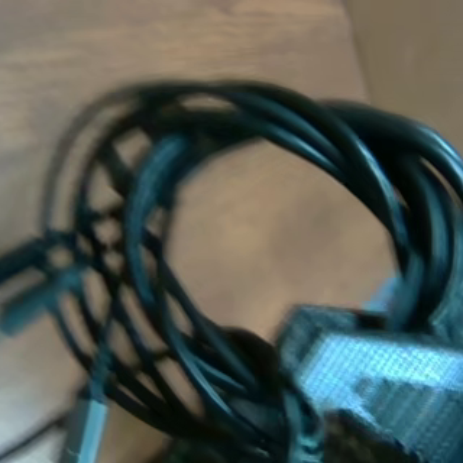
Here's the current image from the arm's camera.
Query: Side of the small plug seen at (86, 420) with respect to the end effector: left or right? Tell me briefly.
Result: Confirmed: left.
Query: How far forward along the approach axis does the small plug seen at (86, 420) sit relative to the gripper's fingertips? Tell me briefly.
Result: Approx. 4.0 centimetres.
